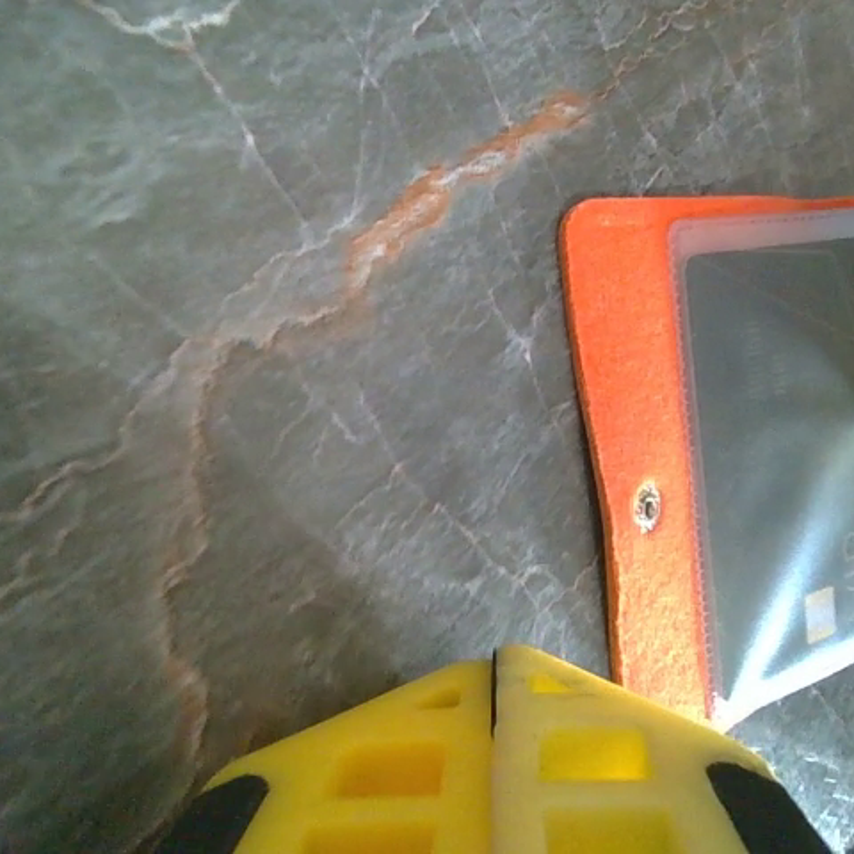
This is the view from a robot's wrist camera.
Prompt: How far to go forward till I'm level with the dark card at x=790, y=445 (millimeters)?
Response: 54

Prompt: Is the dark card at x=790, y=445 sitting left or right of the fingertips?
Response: right

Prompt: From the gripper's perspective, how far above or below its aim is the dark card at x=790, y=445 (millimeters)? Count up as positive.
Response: 9

